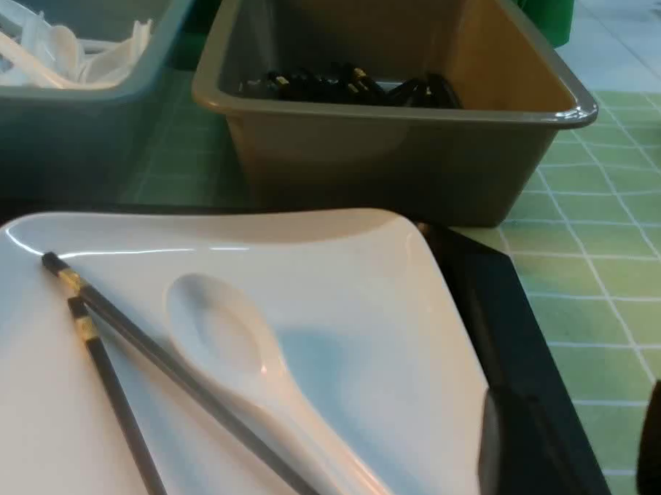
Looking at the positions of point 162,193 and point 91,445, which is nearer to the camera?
point 91,445

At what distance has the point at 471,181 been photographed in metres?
0.394

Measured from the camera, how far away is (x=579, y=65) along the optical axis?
2.270ft

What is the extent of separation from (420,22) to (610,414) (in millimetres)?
405

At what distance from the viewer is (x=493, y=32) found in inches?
20.50

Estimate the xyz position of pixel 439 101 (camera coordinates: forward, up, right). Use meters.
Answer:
(0.563, 0.124, 0.093)

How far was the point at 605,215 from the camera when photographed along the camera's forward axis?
1.467 feet

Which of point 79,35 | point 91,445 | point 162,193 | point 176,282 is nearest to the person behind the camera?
point 91,445

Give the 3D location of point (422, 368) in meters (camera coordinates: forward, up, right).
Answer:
(0.298, -0.055, 0.042)

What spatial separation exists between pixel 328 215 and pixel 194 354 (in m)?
0.121

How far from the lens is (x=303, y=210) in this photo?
41.4 centimetres

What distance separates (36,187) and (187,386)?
192 mm

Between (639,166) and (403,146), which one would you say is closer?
(403,146)

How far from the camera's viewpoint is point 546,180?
487mm

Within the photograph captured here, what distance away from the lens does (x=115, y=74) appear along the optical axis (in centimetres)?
50.0

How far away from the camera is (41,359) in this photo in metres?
0.299

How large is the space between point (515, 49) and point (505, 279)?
0.696ft

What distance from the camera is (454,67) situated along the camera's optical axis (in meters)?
0.597

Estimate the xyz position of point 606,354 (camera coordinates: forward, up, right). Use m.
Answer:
(0.338, -0.055, 0.143)

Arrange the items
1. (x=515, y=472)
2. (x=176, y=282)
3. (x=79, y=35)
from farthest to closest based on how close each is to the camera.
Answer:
1. (x=79, y=35)
2. (x=176, y=282)
3. (x=515, y=472)

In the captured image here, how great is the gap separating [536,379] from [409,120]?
151 millimetres

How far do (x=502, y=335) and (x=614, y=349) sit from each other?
0.265ft

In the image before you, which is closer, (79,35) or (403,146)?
(403,146)
